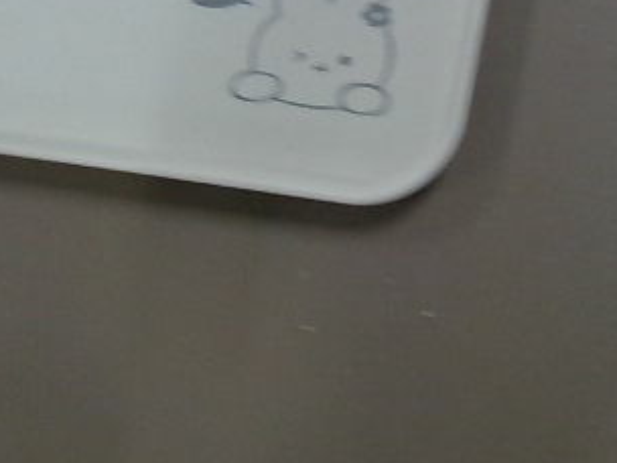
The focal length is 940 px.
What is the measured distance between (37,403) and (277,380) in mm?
87

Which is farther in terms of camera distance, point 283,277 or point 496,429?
point 283,277

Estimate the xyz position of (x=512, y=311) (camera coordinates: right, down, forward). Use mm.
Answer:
(69, 27, 314)

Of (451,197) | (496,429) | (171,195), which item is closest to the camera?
(496,429)

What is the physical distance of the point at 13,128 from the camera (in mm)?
369

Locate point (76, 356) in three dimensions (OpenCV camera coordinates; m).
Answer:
(-0.083, 0.045, 0.343)

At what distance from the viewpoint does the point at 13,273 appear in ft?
1.169

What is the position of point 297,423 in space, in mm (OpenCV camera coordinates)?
(-4, 65, 321)

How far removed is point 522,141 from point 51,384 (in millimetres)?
189

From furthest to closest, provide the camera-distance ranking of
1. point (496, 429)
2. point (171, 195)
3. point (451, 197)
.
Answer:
point (171, 195), point (451, 197), point (496, 429)

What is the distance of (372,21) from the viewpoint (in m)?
0.347

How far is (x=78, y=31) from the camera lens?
37.3 cm

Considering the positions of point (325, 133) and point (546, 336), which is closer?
point (546, 336)

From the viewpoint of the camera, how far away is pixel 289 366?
326 mm

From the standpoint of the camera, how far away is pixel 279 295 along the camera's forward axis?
1.091 feet

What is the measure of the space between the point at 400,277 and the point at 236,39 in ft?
0.365

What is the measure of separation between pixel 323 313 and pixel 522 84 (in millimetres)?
108

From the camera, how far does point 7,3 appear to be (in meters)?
0.383

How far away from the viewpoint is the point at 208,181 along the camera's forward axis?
340 millimetres

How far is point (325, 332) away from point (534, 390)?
0.074 metres

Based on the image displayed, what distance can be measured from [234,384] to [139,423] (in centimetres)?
3.6

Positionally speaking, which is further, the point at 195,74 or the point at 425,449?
the point at 195,74

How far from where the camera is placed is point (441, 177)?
1.083 feet
